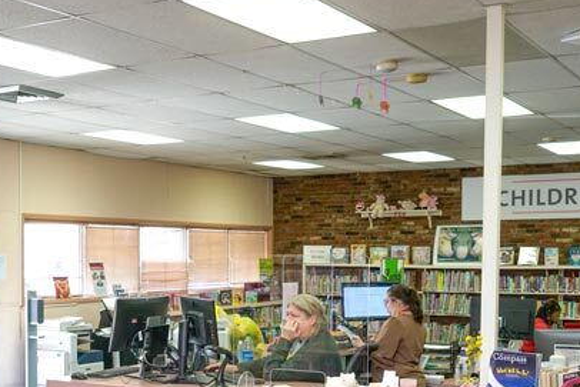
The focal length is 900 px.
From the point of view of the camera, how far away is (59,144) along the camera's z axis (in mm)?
9657

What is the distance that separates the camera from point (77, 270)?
10197 millimetres

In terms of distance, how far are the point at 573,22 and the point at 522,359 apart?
6.63 ft

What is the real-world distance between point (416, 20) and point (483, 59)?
1125 millimetres

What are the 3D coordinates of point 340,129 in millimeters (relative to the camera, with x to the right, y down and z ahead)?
(461, -596, 8883)

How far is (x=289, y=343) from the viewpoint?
5.96 m

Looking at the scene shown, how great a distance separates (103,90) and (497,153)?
325 centimetres

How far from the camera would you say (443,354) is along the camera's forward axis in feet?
33.1

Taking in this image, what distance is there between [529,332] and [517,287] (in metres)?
4.05

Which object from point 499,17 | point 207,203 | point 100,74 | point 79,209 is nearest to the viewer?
point 499,17

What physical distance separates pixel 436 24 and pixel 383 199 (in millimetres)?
8343

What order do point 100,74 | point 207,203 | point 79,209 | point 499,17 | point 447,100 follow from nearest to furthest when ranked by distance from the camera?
1. point 499,17
2. point 100,74
3. point 447,100
4. point 79,209
5. point 207,203

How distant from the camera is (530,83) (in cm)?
678

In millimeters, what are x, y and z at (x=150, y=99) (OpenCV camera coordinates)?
(-1094, -731, 7076)

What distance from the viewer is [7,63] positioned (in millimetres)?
5708

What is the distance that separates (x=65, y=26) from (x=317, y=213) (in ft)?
29.9

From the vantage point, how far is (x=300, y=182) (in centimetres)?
1397

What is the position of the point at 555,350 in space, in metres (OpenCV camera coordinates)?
(1.84, 1.12, 6.55)

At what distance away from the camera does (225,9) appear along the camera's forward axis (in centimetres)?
469

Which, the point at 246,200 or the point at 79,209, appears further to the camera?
the point at 246,200

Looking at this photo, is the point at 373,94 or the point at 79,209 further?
the point at 79,209

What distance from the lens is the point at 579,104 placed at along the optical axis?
774 cm

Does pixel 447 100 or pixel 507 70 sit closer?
pixel 507 70
